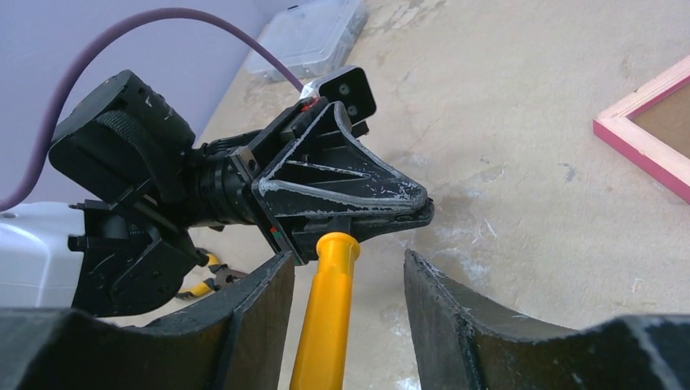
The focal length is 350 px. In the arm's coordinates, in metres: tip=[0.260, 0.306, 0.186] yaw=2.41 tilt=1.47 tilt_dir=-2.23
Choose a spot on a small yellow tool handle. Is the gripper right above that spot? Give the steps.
Small yellow tool handle: pixel (320, 361)
Where the gripper would land: (347, 262)
Gap right in the picture ≈ 0.005 m (measured parallel to the ground, though from here the point appears left of the landing spot)
Gap up in the picture ≈ -0.043 m
Picture right, in the arm's axes = (cos(yaw), sin(yaw)) = (cos(2.41), sin(2.41)) = (-0.744, 0.668)
Picture up, in the arm's axes = (-sin(yaw), cos(yaw)) = (-0.668, -0.744)
Move = gap right × picture right + gap up × picture up = 0.005 × (-0.744, 0.668) + (-0.043) × (-0.668, -0.744) = (0.025, 0.035) m
Goal = tip + move = (0.260, 0.306) + (0.025, 0.035) = (0.285, 0.341) m
Length of the move = √(0.025² + 0.035²) = 0.043 m
Lined up (within 0.02 m)? 0.043 ≥ 0.02, so no
